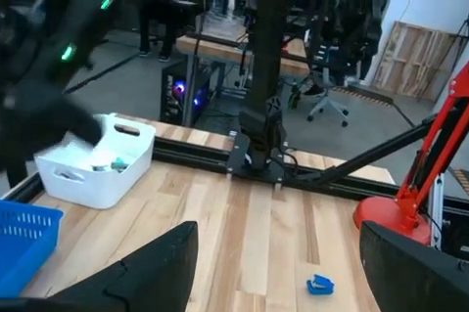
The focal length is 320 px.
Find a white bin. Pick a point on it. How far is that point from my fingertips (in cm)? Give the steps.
Where the fingertips would meet: pixel (281, 234), depth ≈ 11.0 cm
White bin: pixel (87, 187), depth ≈ 50.7 cm
Forward = object depth − fingertip depth = 50.7 − 11.0 = 39.7 cm
Right of the fingertips ≈ -27.4 cm
Down from the fingertips ≈ -0.6 cm
Straight-line distance = √(forward² + right² + down²) = √(39.7² + (-27.4)² + (-0.6)²) = 48.2 cm
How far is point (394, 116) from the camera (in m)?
4.021
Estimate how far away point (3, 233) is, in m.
0.445
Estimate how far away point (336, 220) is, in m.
0.630
